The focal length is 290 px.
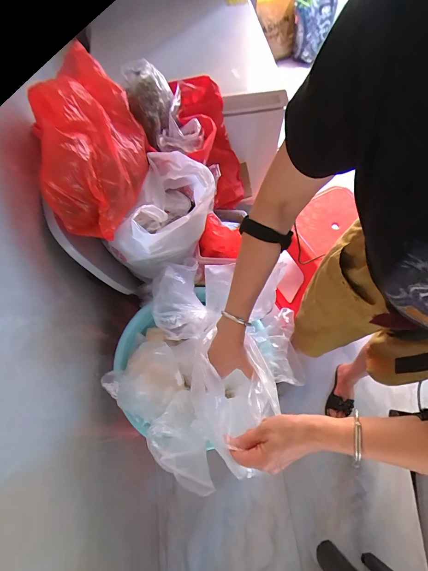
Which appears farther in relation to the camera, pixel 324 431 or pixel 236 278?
pixel 236 278

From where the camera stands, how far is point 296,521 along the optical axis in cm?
104.7

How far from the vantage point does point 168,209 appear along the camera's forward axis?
25.34 inches

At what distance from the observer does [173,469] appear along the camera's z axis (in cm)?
46.9

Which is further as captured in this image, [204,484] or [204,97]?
[204,97]

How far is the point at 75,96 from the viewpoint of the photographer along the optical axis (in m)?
0.461

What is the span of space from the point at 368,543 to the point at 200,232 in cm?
119.9

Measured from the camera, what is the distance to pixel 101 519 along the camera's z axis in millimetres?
945

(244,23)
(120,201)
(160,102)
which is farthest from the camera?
(244,23)

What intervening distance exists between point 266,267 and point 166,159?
32.5cm

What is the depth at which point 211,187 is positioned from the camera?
0.515 meters

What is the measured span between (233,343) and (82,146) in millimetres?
410

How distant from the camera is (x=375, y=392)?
46.38 inches

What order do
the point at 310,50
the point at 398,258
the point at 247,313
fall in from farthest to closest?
the point at 310,50 > the point at 247,313 > the point at 398,258

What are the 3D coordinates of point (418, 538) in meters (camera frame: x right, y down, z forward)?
(0.678, 0.843, 0.948)

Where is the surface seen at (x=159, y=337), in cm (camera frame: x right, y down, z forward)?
(-13.5, 12.9, 70.7)

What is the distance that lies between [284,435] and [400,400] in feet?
3.570

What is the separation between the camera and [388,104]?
0.223 metres

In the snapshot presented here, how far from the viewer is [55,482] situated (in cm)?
89.3

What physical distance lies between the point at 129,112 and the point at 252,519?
133.7 cm

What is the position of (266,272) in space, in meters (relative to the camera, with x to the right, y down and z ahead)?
(0.082, -0.021, 0.448)

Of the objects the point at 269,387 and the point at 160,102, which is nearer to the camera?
the point at 269,387

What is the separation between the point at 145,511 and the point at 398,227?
3.953ft
